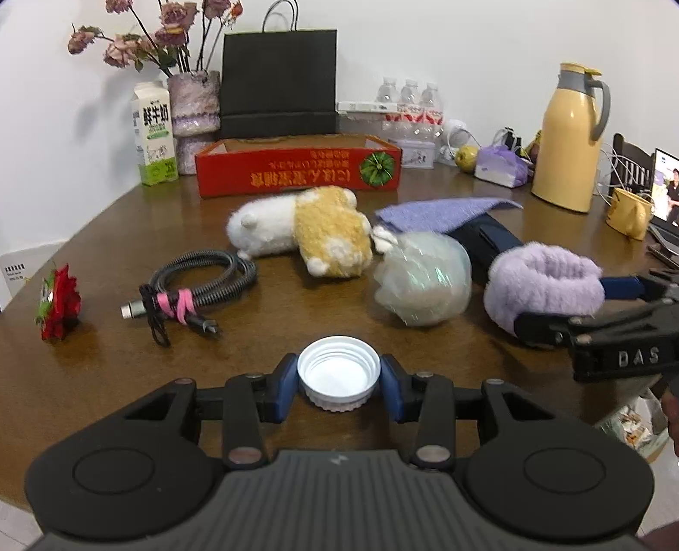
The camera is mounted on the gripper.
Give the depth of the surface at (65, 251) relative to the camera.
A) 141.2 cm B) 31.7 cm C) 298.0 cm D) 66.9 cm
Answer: B) 31.7 cm
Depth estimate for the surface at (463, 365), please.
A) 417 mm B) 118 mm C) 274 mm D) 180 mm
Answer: D) 180 mm
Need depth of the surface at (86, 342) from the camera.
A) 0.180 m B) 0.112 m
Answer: A) 0.180 m
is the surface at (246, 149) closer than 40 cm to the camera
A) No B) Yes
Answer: A) No
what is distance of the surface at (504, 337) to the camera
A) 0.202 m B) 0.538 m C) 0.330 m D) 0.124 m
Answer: A) 0.202 m
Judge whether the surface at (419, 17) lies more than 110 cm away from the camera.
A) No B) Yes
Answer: A) No
